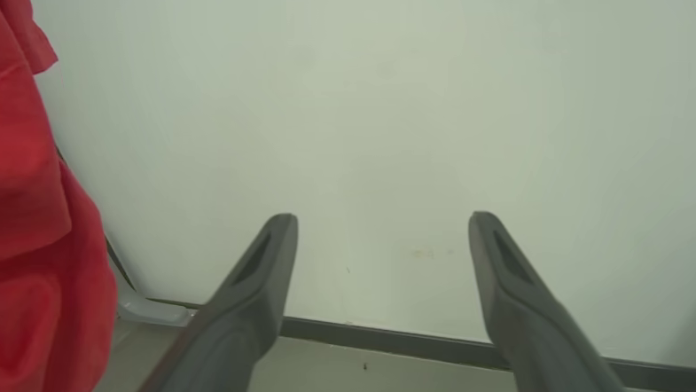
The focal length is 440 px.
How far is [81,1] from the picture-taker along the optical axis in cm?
63.3

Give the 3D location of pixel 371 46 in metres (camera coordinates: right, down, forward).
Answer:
(0.028, -0.164, 0.480)

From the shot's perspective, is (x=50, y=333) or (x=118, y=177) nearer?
(x=50, y=333)

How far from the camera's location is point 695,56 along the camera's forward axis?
0.34 meters

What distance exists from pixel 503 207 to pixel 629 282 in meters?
0.18

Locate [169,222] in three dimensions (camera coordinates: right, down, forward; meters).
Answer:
(-0.307, 0.047, 0.787)

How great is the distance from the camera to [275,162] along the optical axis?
0.62m

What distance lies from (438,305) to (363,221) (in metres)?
0.17

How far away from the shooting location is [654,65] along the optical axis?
0.36 metres

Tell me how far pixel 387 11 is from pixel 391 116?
0.374 feet

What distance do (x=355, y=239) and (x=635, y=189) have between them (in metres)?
0.36

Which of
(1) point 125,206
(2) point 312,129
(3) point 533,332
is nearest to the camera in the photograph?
(3) point 533,332

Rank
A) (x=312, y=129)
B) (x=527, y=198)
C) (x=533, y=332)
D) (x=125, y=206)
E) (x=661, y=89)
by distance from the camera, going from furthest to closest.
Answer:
(x=125, y=206), (x=312, y=129), (x=527, y=198), (x=661, y=89), (x=533, y=332)

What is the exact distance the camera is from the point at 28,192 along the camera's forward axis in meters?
0.18

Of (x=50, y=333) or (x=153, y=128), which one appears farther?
(x=153, y=128)

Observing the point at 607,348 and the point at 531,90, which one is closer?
the point at 531,90

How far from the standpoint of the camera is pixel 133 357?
86.6 centimetres

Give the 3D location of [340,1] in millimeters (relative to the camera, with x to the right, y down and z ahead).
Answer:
(-6, -208, 472)

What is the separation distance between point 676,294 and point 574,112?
257mm

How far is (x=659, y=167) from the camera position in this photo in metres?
0.40

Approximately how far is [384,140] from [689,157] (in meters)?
0.33

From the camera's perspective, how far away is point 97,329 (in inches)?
8.52

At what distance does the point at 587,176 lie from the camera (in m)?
0.44
